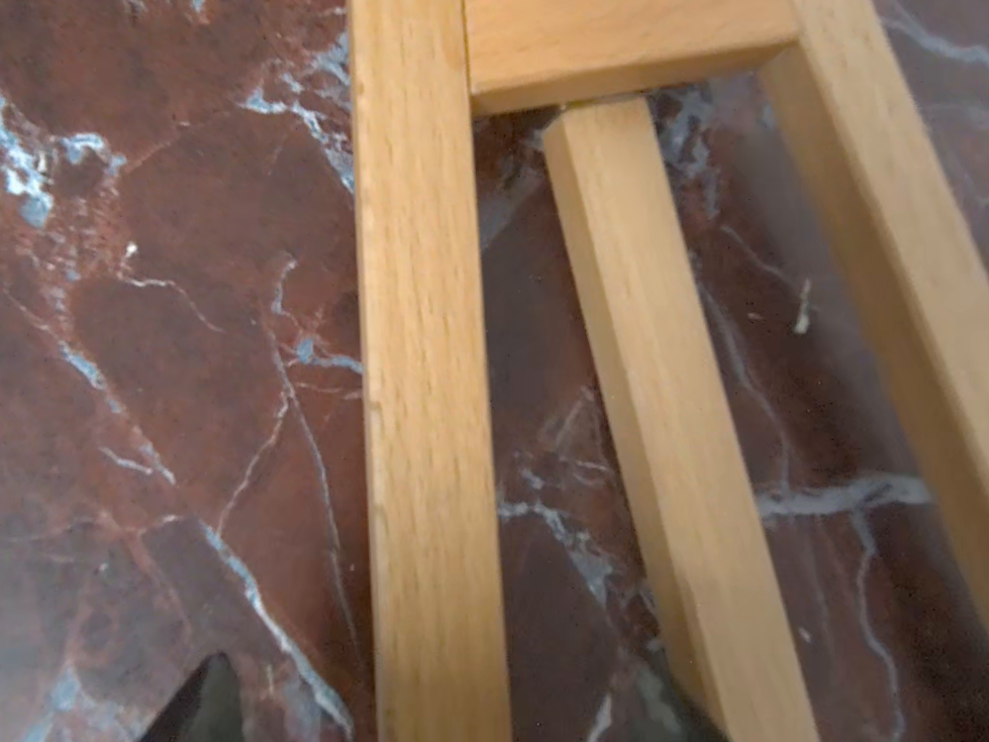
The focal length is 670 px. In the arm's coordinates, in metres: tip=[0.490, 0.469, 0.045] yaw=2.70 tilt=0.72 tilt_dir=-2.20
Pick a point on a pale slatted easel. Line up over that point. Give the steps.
Pale slatted easel: at (458, 47)
Going straight down, the gripper lands at: (429, 680)
Offset right in the picture ≈ 0.003 m
Offset up in the picture ≈ 0.091 m
Picture right, in the arm's axes = (cos(yaw), sin(yaw)) = (cos(2.70), sin(2.70)) = (-0.904, 0.427)
Picture up, in the arm's axes = (-sin(yaw), cos(yaw)) = (-0.427, -0.904)
Move = offset right × picture right + offset up × picture up = 0.003 × (-0.904, 0.427) + 0.091 × (-0.427, -0.904) = (-0.042, -0.081) m
Goal = tip + move = (0.490, 0.469) + (-0.042, -0.081) = (0.448, 0.388) m
Length of the move = √((-0.042)² + (-0.081)²) = 0.091 m
Lined up before the move (within 0.02 m)? 0.091 ≥ 0.02, so no
